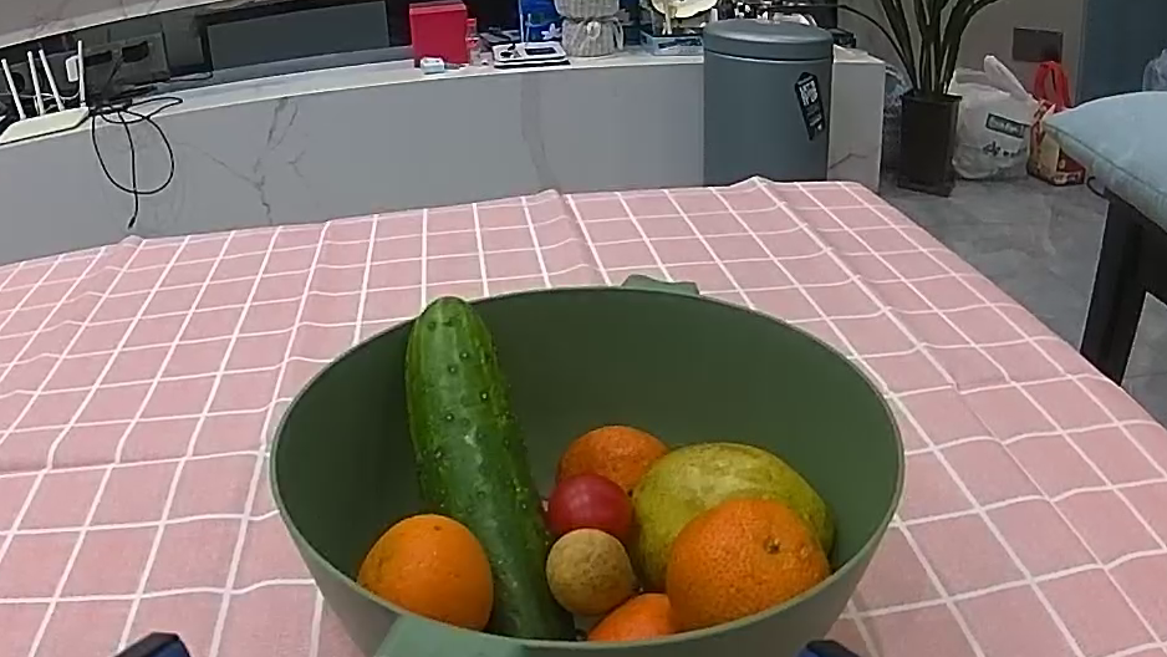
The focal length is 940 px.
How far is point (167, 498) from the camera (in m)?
0.40
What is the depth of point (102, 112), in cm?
173.1
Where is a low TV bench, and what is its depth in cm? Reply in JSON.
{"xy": [261, 147], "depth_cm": 171.1}
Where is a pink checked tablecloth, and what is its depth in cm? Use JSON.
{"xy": [13, 383], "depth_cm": 51.3}
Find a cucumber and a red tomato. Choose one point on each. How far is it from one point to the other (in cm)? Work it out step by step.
Cucumber: pixel (473, 458), depth ~ 29.8 cm
Red tomato: pixel (591, 504), depth ~ 29.2 cm
Gap in the image plane ~ 4.0 cm
Depth gap = 29.8 - 29.2 = 0.6 cm
Total distance = sqrt(gap in the image plane**2 + depth gap**2) = sqrt(4.0**2 + 0.6**2) = 4.0 cm
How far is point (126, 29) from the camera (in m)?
1.79
